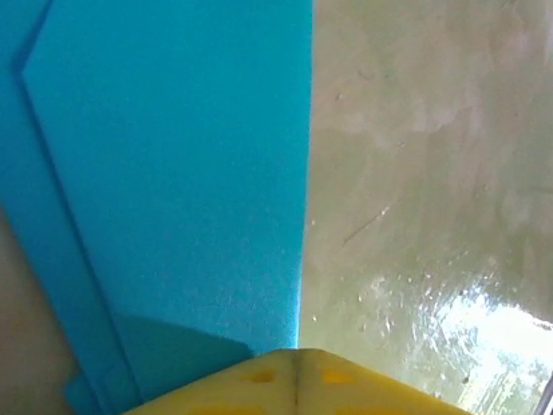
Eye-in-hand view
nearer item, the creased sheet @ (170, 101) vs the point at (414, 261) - The creased sheet @ (170, 101)
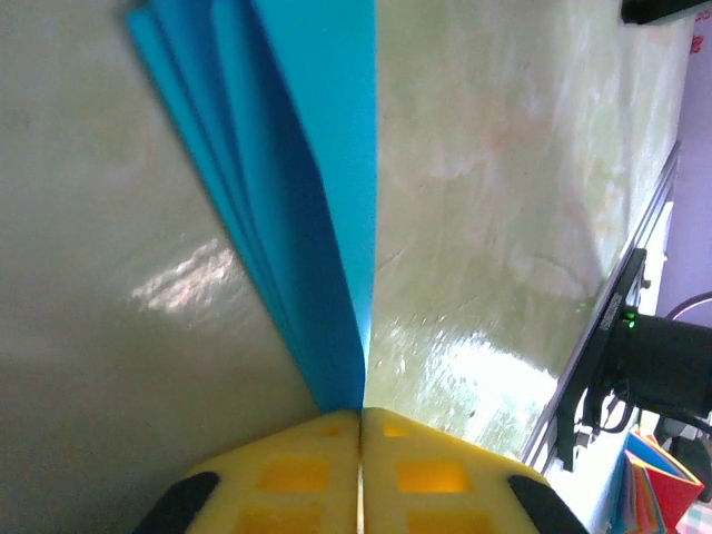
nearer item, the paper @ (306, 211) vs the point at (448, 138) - The paper @ (306, 211)
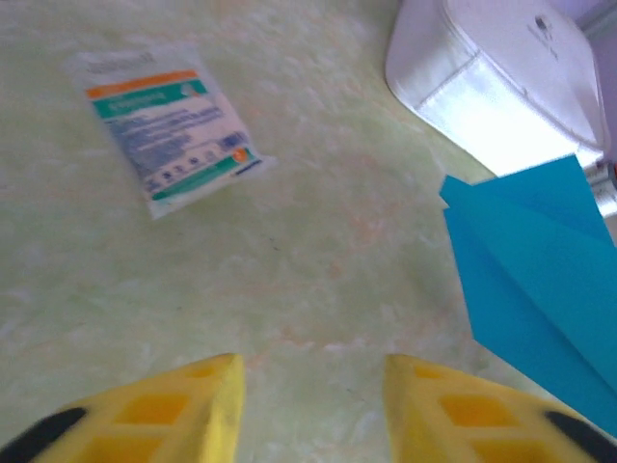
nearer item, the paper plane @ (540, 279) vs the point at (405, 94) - The paper plane @ (540, 279)
